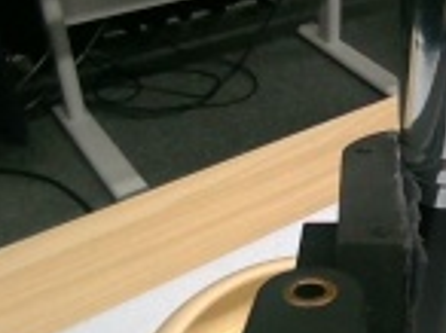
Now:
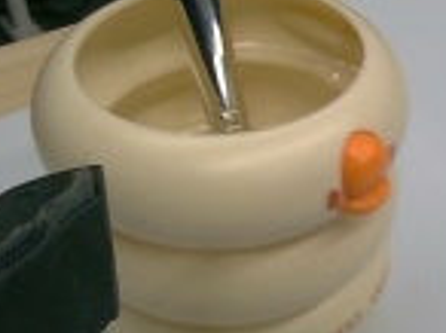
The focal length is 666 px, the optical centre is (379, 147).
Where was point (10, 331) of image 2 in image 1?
on the gripper
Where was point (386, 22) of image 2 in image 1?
out of view
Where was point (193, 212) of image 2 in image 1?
out of view
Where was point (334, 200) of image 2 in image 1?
out of view
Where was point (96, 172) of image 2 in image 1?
on the gripper
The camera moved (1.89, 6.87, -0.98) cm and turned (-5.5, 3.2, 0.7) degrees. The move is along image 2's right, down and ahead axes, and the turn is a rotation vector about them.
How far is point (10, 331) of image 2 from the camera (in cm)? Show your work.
Same point in image 1: it moves with the camera, so can't triangulate
Estimated depth ≈ 6.4 cm
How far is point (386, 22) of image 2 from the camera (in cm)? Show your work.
Same point in image 1: out of view, so can't triangulate
Estimated depth ≈ 39.6 cm
